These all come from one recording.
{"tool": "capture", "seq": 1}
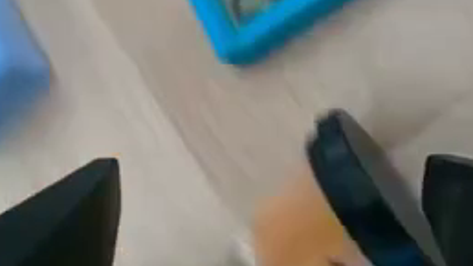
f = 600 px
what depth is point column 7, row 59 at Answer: Approx. 0.199 meters.
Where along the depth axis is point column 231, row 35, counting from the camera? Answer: Approx. 0.174 meters.
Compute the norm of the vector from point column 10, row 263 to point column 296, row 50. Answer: Approx. 0.127 meters.
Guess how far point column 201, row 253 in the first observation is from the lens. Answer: Approx. 0.187 meters.
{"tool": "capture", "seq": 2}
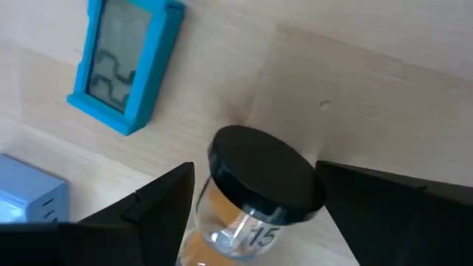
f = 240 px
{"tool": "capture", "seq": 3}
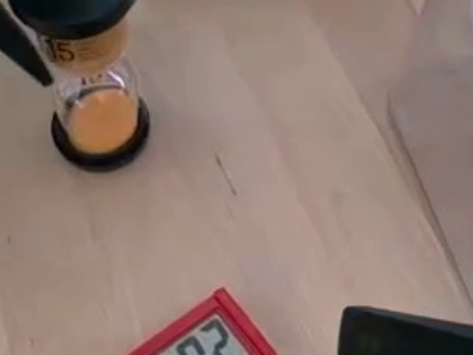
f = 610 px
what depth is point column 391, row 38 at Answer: Approx. 0.330 meters.
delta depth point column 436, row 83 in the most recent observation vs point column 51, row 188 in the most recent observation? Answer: Approx. 0.045 meters.
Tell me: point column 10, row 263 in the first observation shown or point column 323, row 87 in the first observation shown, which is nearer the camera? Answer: Point column 10, row 263 in the first observation shown.
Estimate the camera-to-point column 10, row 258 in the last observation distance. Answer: Approx. 0.257 meters.
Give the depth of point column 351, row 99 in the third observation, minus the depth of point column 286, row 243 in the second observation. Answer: 0.182 meters.
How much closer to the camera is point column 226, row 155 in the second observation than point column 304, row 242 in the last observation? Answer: 0.188 meters.
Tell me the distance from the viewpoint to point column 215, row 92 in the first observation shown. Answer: Approx. 0.190 meters.
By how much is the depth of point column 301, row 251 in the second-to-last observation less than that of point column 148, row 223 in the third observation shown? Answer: 0.142 meters.
